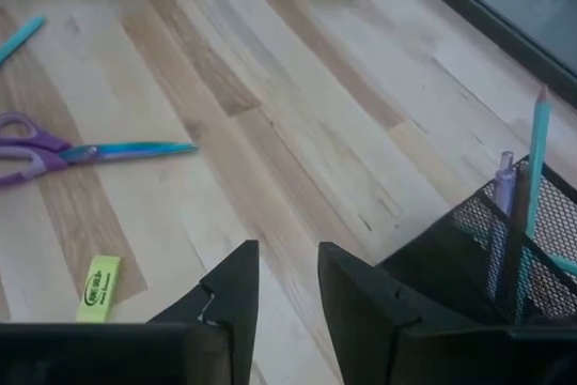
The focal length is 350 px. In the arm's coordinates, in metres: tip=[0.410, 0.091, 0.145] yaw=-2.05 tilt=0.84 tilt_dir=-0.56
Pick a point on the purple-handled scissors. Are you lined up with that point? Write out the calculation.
Purple-handled scissors: pixel (52, 154)
Going straight down, the gripper lands at: (252, 321)
Error right in the image: about -0.172 m
Error up in the image: about 0.131 m
Image right, in the arm's axes = (cos(yaw), sin(yaw)) = (cos(-2.05), sin(-2.05)) = (-0.461, -0.887)
Image up, in the arm's axes = (-sin(yaw), cos(yaw)) = (0.887, -0.461)
Move = error right * image right + error up * image up = -0.172 * (-0.461, -0.887) + 0.131 * (0.887, -0.461) = (0.195, 0.092) m
New position = tip + move = (0.410, 0.091) + (0.195, 0.092) = (0.605, 0.183) m
Distance to move = sqrt(0.195^2 + 0.092^2) = 0.216 m
Lined up (within 0.02 m)? 0.216 >= 0.02, so no
